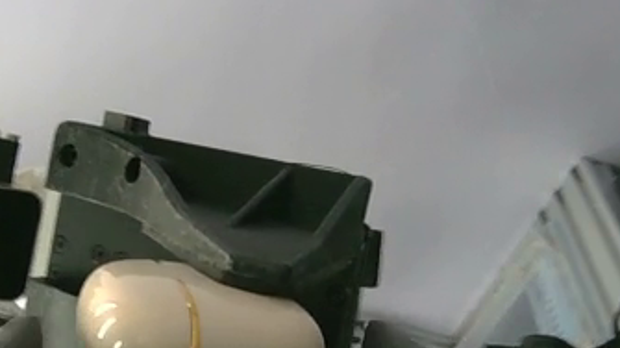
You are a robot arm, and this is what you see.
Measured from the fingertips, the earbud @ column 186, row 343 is 26 millimetres away.
